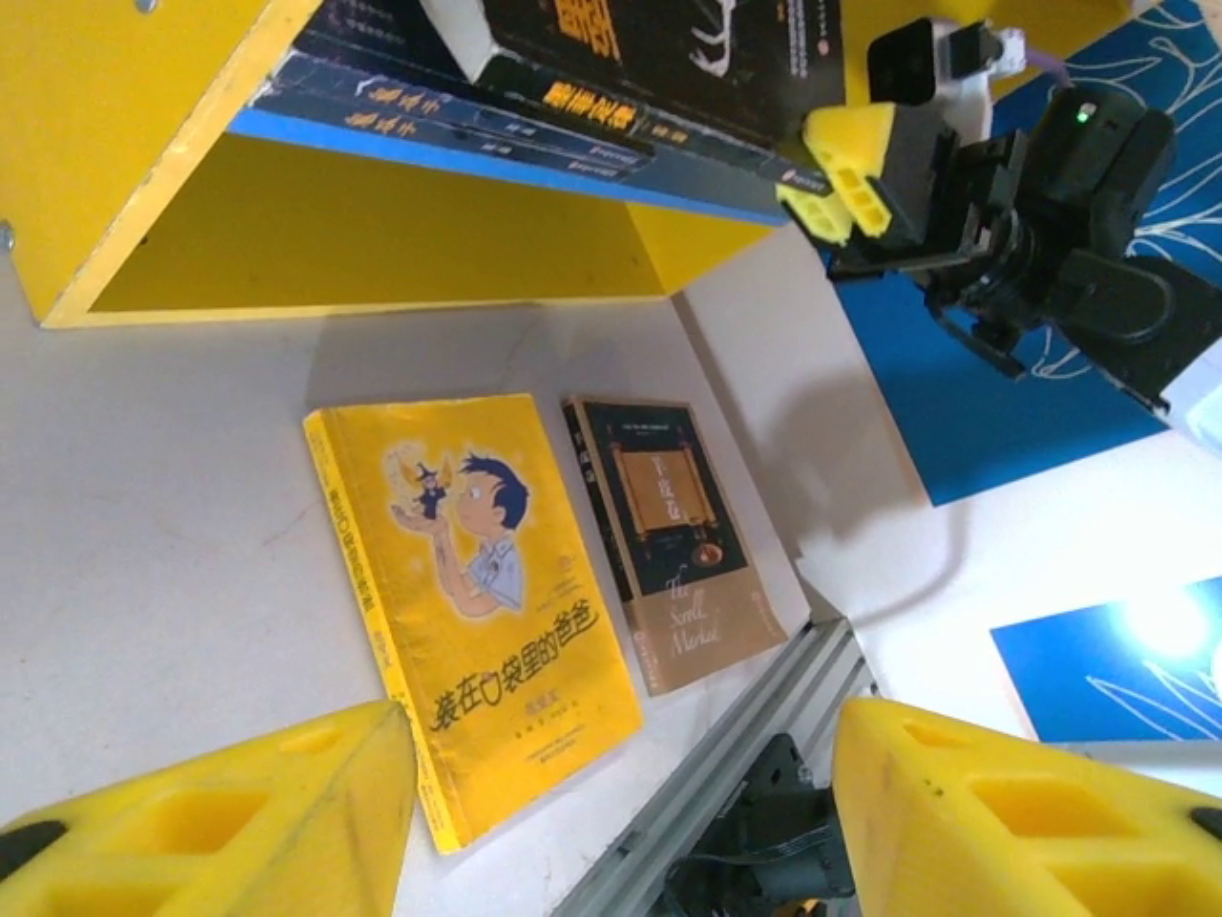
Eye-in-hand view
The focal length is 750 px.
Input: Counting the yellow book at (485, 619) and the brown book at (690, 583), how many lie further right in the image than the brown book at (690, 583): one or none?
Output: none
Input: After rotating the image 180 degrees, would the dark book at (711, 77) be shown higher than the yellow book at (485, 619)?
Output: no
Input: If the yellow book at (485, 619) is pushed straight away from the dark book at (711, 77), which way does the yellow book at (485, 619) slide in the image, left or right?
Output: left
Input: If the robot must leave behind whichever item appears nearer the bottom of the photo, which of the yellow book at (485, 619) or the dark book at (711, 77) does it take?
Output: the dark book
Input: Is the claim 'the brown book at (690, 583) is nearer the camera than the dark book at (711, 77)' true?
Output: no
